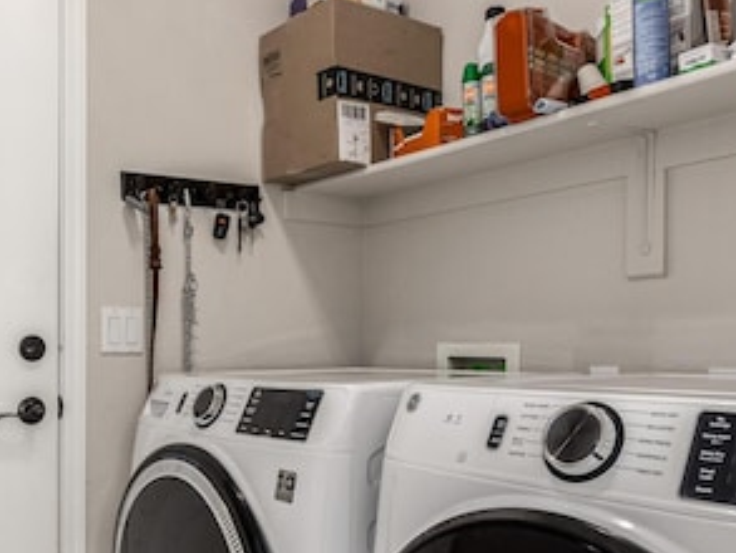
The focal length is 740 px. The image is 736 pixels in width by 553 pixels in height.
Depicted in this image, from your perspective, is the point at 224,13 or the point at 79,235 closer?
the point at 79,235

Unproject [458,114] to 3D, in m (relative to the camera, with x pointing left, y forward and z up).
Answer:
(-0.20, 1.89, 0.38)

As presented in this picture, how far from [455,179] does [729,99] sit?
2.33 ft

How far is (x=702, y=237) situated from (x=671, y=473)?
989mm

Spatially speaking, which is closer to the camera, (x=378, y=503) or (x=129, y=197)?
(x=378, y=503)

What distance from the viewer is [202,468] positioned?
52.3 inches

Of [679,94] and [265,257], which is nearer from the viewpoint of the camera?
[679,94]

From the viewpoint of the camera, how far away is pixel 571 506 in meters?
0.86

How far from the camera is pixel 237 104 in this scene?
2104mm

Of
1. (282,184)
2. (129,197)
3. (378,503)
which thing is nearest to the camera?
(378,503)

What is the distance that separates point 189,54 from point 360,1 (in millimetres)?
482

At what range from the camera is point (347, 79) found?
1977 millimetres

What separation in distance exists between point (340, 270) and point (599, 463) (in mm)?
1532

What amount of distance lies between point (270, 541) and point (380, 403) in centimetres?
30

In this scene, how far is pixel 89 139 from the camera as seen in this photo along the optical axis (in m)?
1.78

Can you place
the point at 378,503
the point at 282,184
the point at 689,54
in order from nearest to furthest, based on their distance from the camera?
the point at 378,503 < the point at 689,54 < the point at 282,184

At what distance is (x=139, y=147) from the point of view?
6.16ft

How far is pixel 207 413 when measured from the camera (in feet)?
4.70

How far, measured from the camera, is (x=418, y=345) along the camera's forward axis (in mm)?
2203

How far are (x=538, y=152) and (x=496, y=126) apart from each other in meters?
0.21

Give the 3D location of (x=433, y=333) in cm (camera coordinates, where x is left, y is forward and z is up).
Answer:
(-17, 217, -17)

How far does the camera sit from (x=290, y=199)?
2.20 m

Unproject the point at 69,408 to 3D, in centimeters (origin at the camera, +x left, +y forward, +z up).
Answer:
(72, 166, -32)
